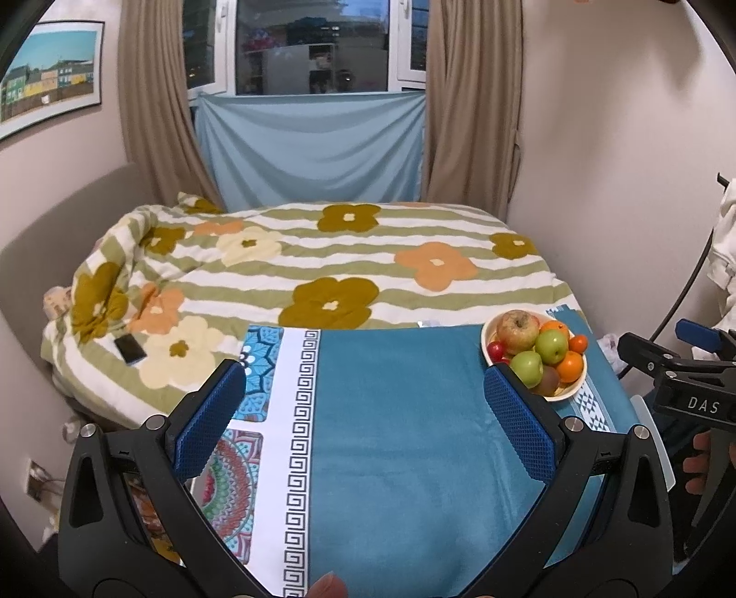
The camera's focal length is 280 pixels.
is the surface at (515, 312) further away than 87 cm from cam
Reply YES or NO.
NO
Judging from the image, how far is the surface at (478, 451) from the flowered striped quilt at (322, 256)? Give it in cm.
Close to 82.4 cm.
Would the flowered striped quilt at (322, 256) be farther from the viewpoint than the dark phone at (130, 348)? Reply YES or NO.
YES
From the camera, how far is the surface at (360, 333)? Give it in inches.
Approximately 18.5 in.
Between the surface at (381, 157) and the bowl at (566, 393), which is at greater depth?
That would be the surface at (381, 157).
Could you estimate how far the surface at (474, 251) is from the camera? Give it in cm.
Somewhere near 103.8 cm.
